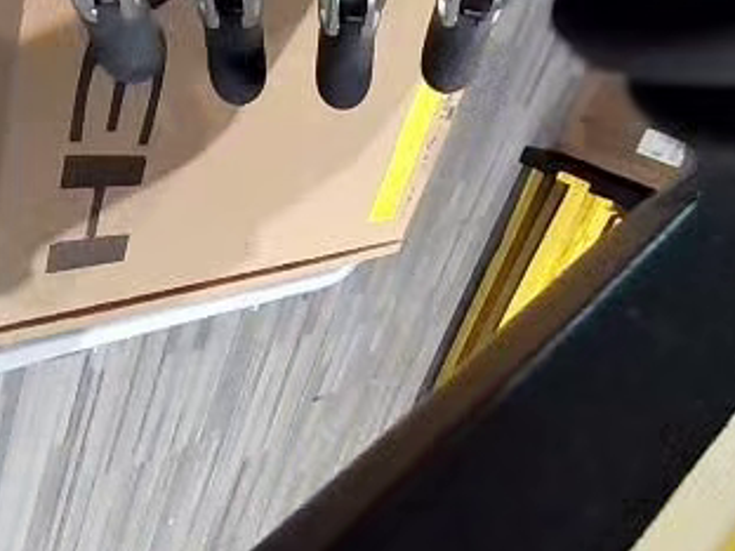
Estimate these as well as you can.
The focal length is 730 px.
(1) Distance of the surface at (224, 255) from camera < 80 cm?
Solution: Yes
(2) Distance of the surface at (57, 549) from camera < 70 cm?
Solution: No
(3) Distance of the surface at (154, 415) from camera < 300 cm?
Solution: Yes
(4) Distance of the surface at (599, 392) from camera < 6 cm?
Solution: No
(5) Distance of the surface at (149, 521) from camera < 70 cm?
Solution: No
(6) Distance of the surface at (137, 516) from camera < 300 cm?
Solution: Yes
